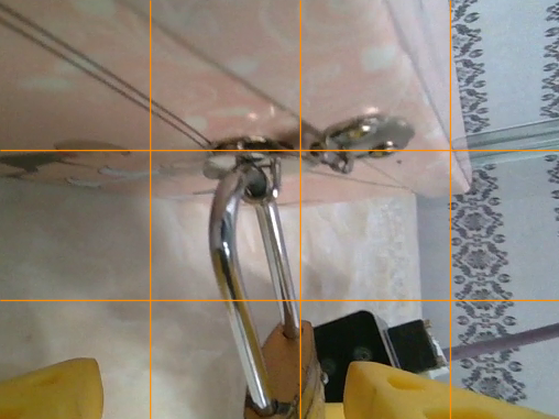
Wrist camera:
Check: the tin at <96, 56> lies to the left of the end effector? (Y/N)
Y.

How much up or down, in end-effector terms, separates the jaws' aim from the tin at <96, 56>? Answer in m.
up: 0.068

